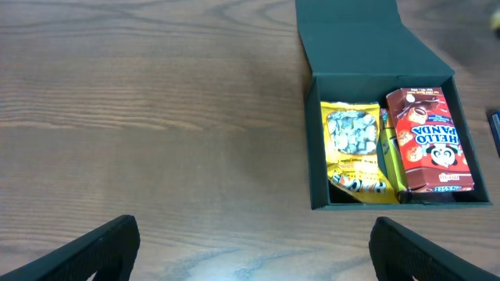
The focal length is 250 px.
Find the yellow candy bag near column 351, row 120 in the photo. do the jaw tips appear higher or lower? lower
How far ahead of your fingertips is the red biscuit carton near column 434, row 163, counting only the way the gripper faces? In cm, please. 19.8 centimeters
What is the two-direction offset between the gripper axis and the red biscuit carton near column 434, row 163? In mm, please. 227 millimeters right and 90 millimeters down
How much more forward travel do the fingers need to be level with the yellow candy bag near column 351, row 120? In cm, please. 28.6 centimeters
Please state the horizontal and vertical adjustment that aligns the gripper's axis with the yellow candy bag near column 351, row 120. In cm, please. 15.0 centimeters right and 6.8 centimeters down
